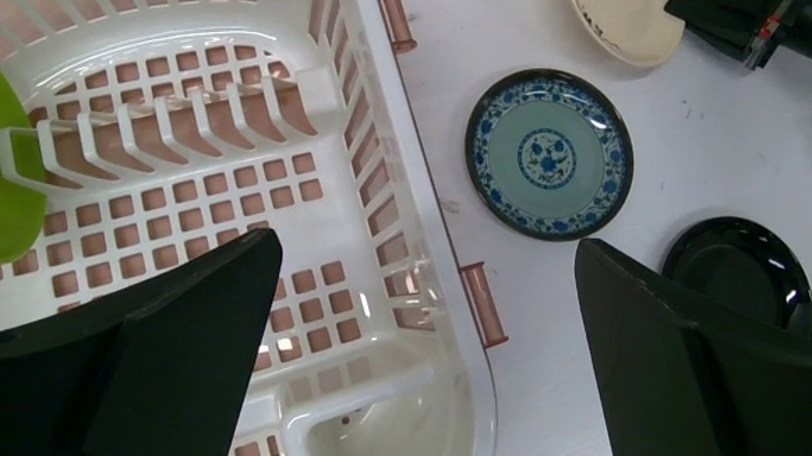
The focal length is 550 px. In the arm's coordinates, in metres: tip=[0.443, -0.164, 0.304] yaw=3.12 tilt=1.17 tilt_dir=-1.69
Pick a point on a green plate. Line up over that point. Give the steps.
Green plate: at (17, 191)
Where the gripper would land: (361, 302)
Gap right in the image ≈ -0.226 m
Gap up in the image ≈ 0.063 m
Image right, in the arm's axes = (cos(yaw), sin(yaw)) = (cos(3.12), sin(3.12)) = (-1.000, 0.022)
Image up, in the arm's axes = (-sin(yaw), cos(yaw)) = (-0.022, -1.000)
Move = gap right × image right + gap up × image up = -0.226 × (-1.000, 0.022) + 0.063 × (-0.022, -1.000) = (0.225, -0.068) m
Target = tip + move = (0.443, -0.164) + (0.225, -0.068) = (0.668, -0.232) m
Length of the move = √(0.225² + (-0.068)²) = 0.235 m
Lined up already (within 0.02 m)? 0.235 ≥ 0.02, so no
